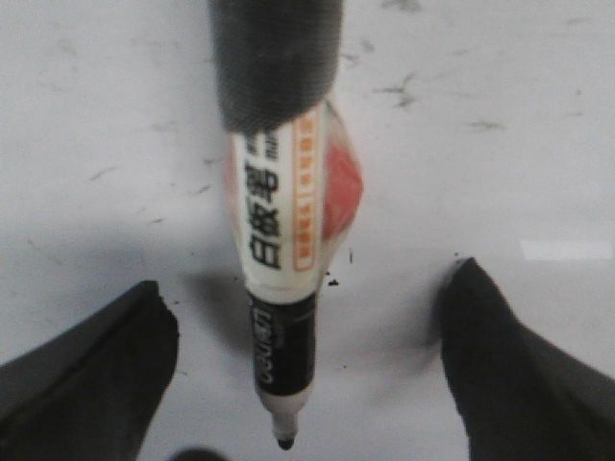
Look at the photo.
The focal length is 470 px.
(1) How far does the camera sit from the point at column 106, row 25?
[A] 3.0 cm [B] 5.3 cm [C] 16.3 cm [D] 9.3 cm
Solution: D
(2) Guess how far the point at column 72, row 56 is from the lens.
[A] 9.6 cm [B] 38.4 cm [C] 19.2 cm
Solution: A
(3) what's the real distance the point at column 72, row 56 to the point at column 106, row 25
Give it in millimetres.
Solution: 10 mm
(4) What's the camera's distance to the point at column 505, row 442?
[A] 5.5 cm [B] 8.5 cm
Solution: B
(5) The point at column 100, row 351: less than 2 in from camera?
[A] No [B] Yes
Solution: A
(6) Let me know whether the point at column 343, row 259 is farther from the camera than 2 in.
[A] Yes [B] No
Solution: A
